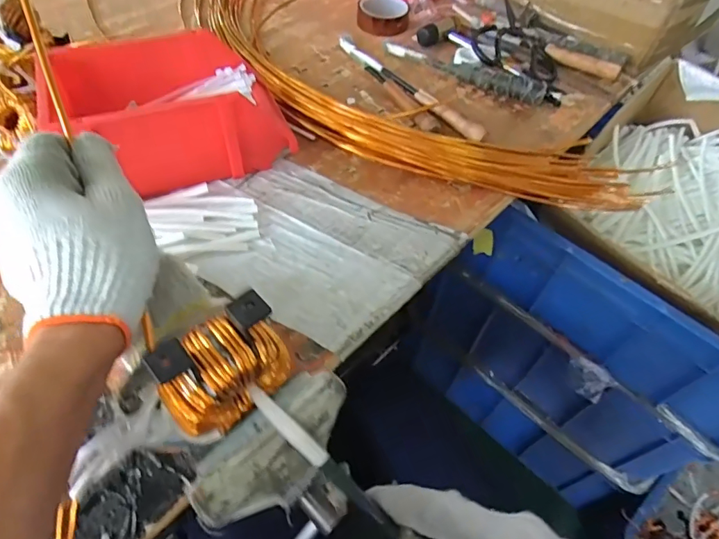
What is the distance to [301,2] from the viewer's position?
0.900 m

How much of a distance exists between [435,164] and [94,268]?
468 mm

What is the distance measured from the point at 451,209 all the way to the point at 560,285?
0.289 metres

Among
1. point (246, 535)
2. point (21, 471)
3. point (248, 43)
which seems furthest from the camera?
point (248, 43)

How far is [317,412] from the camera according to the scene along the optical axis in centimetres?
29.1

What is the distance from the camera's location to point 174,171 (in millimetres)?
535

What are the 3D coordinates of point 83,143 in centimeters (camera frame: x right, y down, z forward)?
(-17.8, -8.1, 30.1)

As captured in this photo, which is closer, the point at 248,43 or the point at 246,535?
the point at 246,535

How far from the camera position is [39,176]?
0.258 metres

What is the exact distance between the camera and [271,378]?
280mm

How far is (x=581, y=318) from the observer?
0.770 meters

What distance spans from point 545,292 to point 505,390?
347 mm

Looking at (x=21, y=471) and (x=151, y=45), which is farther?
(x=151, y=45)

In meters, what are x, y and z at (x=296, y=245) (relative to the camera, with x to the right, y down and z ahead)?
(-0.070, -0.027, 0.526)

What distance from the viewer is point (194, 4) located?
33.32 inches

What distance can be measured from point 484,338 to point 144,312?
2.744 ft

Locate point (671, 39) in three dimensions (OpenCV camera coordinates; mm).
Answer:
(553, -407, 829)

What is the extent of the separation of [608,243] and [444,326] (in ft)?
1.488

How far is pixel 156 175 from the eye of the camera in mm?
528

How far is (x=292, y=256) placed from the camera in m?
0.517

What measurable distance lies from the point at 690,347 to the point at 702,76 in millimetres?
463

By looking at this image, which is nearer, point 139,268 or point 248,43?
point 139,268

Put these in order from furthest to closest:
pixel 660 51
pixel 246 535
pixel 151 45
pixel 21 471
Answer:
pixel 660 51
pixel 151 45
pixel 246 535
pixel 21 471
